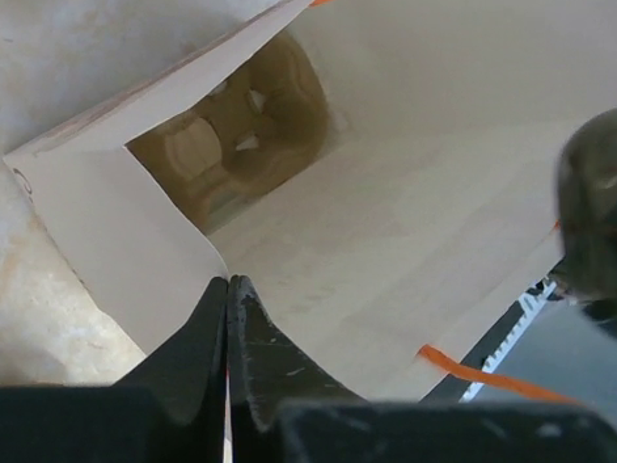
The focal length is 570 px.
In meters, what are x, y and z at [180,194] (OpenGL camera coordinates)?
(-0.096, 0.027, -0.411)

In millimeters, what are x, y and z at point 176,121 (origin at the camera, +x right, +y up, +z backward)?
(-98, 81, -405)

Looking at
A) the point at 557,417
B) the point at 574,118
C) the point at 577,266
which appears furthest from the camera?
the point at 574,118

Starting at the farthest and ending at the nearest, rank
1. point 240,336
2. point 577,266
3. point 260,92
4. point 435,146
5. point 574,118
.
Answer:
point 260,92
point 435,146
point 574,118
point 577,266
point 240,336

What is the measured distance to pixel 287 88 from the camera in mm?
434

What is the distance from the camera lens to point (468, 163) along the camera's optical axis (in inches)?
11.70

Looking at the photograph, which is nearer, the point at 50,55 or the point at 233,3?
the point at 50,55

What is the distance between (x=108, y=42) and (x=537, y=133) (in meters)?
0.278

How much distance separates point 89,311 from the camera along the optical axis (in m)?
0.384

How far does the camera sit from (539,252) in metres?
0.216

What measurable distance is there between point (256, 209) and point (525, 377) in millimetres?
358

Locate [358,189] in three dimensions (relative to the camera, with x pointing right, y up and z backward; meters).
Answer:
(0.029, 0.026, -0.350)

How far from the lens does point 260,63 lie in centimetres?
43.4

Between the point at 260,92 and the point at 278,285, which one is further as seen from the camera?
the point at 260,92

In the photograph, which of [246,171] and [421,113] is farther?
[246,171]

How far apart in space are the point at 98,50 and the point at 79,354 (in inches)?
8.42

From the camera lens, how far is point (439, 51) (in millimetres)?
307

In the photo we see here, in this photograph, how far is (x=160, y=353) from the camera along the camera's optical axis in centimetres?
9.2

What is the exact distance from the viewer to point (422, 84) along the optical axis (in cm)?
33.1

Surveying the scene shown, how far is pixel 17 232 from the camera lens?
356mm

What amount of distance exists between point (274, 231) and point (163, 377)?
0.283 m

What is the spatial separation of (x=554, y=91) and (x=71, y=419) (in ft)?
0.922
